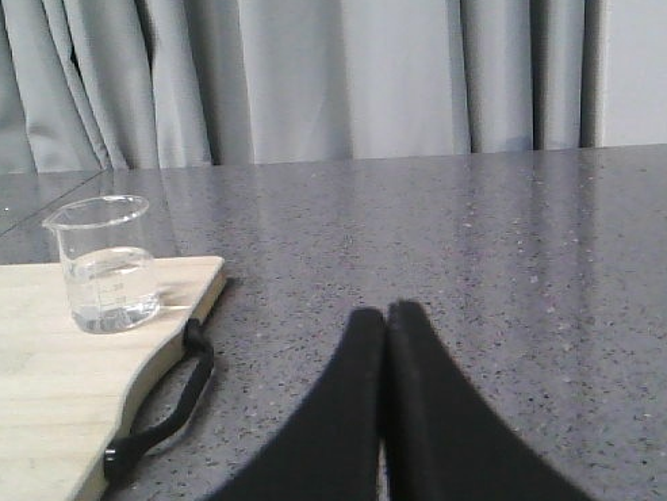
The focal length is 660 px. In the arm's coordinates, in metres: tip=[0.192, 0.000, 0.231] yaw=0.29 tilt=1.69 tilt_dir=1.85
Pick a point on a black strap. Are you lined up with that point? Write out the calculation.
Black strap: at (194, 387)
Spot straight below the gripper: below the picture
Gap right in the picture ≈ -0.101 m
Gap up in the picture ≈ 0.169 m
Picture right, in the arm's axes = (cos(yaw), sin(yaw)) = (cos(0.29), sin(0.29)) = (0.958, 0.286)
Picture up, in the arm's axes = (-sin(yaw), cos(yaw)) = (-0.286, 0.958)
Move = gap right * picture right + gap up * picture up = -0.101 * (0.958, 0.286) + 0.169 * (-0.286, 0.958) = (-0.145, 0.133) m
New position = tip + move = (0.192, 0.000) + (-0.145, 0.133) = (0.047, 0.133) m
Distance to move = sqrt((-0.145)^2 + 0.133^2) = 0.197 m
Lined up (within 0.02 m)? 0.197 >= 0.02, so no
